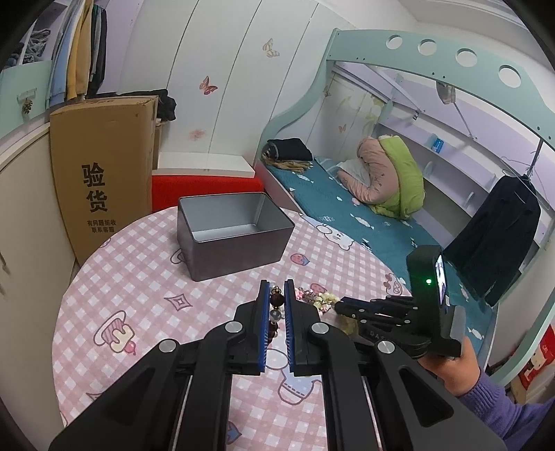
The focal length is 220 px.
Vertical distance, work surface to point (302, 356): 157 millimetres
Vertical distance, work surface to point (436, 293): 141 millimetres
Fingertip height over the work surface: 126 millimetres
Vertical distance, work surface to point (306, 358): 157 millimetres
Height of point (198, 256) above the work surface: 46 millimetres
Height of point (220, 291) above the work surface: 0 millimetres
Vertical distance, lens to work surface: 228 millimetres
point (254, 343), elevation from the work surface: 149 millimetres
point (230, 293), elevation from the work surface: 0 millimetres
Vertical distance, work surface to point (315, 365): 157 millimetres
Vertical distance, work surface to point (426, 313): 120 millimetres
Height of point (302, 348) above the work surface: 156 millimetres
